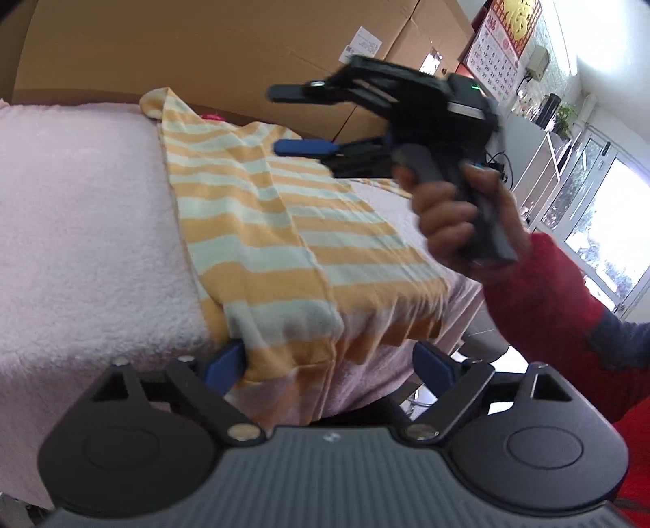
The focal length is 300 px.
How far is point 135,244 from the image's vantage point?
15.7 centimetres

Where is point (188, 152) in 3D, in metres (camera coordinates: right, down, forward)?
(-0.150, -0.123, 0.270)

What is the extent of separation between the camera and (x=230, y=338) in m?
0.142

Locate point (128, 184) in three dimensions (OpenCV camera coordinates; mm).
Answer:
(-166, -71, 198)

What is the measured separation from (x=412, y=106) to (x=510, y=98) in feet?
3.570

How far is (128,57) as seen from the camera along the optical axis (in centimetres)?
26.4

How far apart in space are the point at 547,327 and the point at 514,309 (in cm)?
4.0

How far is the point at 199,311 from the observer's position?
0.146 metres

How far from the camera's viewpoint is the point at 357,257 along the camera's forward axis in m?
0.263

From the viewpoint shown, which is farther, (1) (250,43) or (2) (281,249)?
(1) (250,43)

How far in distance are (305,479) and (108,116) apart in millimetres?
438

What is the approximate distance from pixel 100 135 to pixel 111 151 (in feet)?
0.161

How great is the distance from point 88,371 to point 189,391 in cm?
7.1

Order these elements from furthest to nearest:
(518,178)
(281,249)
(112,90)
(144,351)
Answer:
1. (518,178)
2. (112,90)
3. (281,249)
4. (144,351)

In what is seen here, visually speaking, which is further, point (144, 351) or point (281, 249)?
point (281, 249)

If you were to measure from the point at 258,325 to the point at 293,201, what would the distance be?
16.6 centimetres

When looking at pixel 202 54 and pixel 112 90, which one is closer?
pixel 112 90

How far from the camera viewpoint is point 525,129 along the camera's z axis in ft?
3.121

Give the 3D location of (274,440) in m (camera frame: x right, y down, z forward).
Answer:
(-0.012, 0.035, 0.056)

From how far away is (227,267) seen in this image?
0.168 m

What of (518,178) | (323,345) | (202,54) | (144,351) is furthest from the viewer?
(518,178)

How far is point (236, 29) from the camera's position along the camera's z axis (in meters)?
0.326

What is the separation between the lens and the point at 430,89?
173 millimetres
